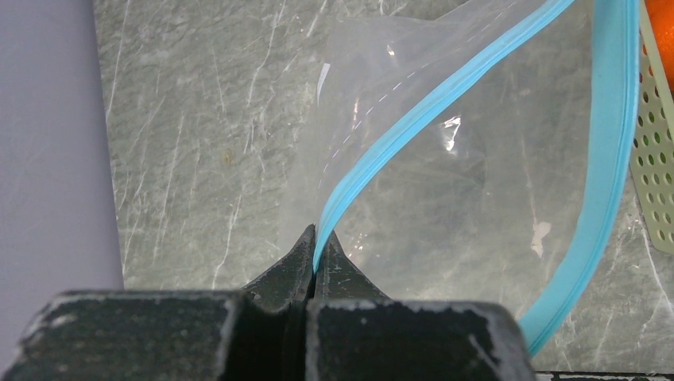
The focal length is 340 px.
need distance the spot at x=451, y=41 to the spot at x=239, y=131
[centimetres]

about 24.9 cm

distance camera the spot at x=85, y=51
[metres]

about 0.475 m

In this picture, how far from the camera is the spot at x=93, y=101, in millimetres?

about 473 mm

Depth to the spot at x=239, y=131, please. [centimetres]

about 40.4 cm

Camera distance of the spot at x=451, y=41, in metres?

about 0.334 m

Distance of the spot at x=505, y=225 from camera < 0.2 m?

nope

